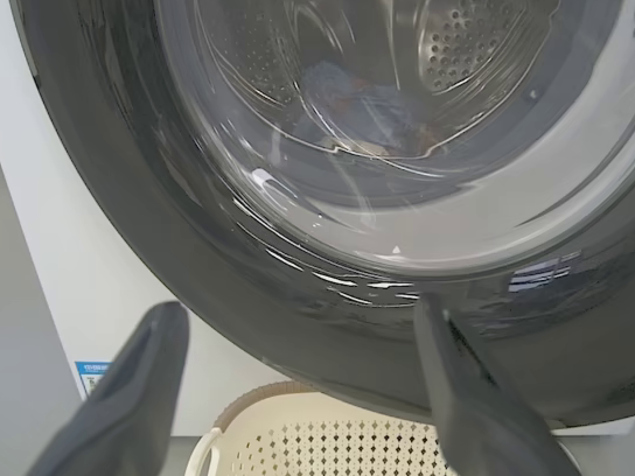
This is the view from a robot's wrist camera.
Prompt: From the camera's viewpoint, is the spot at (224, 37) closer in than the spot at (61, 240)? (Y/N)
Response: Y.

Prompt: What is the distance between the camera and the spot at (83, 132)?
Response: 382 millimetres.

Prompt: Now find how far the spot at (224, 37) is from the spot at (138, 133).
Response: 92 millimetres.

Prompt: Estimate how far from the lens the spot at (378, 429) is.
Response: 545 millimetres.

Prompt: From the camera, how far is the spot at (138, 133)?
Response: 389 millimetres.

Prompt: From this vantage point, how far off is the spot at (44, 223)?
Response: 463 millimetres.

